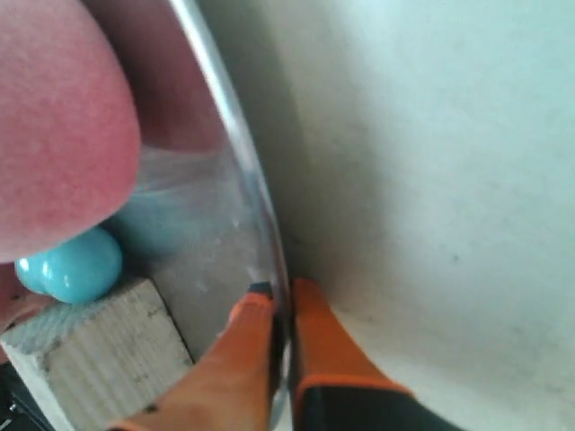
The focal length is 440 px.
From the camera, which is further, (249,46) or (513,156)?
(249,46)

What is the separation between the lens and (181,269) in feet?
0.504

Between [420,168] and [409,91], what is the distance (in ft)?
0.053

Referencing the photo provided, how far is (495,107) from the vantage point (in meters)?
0.077

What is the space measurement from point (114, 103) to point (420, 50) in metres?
0.067

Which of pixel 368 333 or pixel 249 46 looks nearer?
pixel 249 46

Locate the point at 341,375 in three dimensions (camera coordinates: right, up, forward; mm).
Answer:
(9, -29, 74)

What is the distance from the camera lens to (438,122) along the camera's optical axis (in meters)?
0.084

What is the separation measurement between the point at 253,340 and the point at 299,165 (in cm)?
4.4

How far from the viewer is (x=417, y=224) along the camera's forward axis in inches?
3.83

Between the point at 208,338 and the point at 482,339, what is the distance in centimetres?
10.1

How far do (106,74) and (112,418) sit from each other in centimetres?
12.5

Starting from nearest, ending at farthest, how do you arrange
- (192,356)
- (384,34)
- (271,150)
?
(384,34)
(271,150)
(192,356)

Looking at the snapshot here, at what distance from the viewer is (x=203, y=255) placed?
0.141m

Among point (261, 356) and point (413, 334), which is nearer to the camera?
point (261, 356)

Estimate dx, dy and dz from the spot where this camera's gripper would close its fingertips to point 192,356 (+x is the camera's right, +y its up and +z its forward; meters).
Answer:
(-0.038, -0.034, 0.064)

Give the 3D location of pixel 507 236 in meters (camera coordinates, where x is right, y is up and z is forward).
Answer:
(0.043, -0.008, 0.086)

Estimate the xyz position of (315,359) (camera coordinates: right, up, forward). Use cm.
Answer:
(0.5, -2.9, 7.9)

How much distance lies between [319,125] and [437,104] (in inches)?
1.08

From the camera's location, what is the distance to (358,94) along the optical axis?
0.091 meters

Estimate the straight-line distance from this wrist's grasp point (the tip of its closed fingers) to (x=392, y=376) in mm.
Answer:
36

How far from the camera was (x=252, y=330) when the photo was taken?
0.290 ft

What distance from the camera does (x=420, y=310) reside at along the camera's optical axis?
108 mm

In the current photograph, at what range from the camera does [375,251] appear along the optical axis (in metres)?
0.108

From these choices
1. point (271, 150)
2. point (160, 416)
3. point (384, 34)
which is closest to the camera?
point (160, 416)

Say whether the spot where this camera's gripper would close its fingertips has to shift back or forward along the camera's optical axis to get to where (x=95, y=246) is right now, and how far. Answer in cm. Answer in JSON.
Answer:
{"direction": "forward", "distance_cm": 3.9}

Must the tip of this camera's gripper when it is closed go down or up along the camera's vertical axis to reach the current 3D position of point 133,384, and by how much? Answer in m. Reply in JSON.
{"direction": "down", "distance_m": 0.038}
